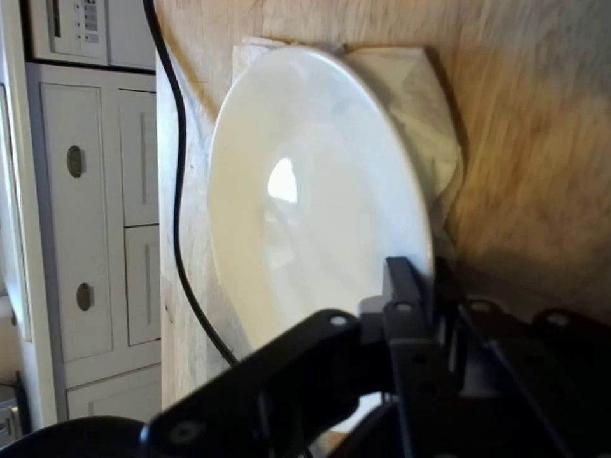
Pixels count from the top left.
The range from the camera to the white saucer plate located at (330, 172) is 211 millimetres.
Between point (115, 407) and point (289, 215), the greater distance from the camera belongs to point (115, 407).
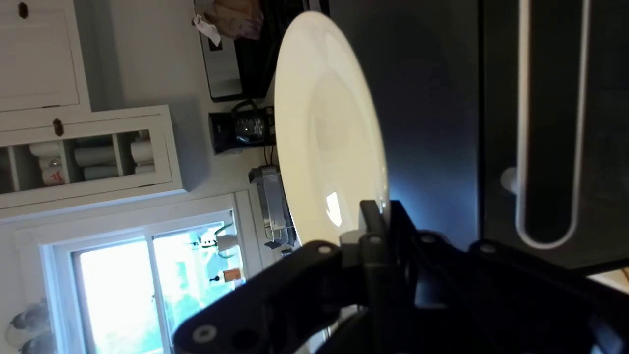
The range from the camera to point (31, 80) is 1598 millimetres.
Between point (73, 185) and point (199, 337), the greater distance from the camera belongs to point (73, 185).
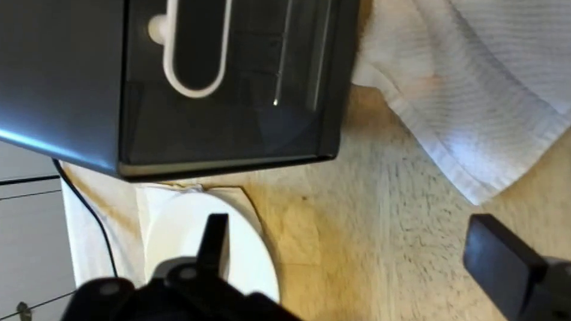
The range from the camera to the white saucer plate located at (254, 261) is 399 millimetres.
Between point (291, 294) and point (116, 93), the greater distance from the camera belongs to point (291, 294).
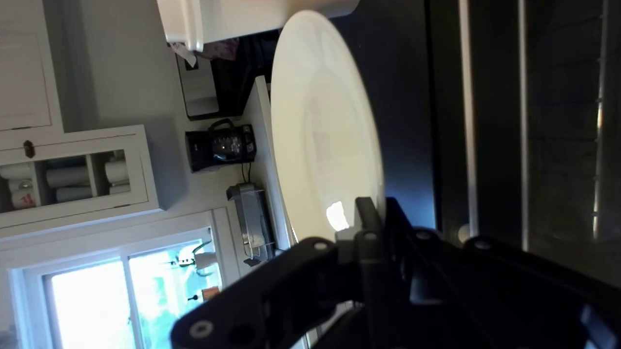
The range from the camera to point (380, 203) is 153 millimetres.
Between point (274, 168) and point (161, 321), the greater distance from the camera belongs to point (161, 321).
